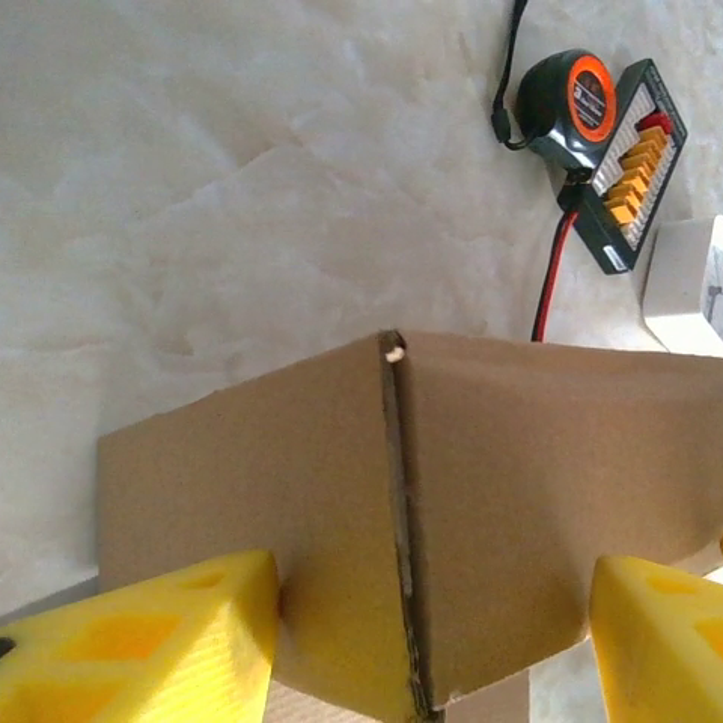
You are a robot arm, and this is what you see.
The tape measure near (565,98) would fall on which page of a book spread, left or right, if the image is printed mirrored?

left

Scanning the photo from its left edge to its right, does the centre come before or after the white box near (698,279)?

before

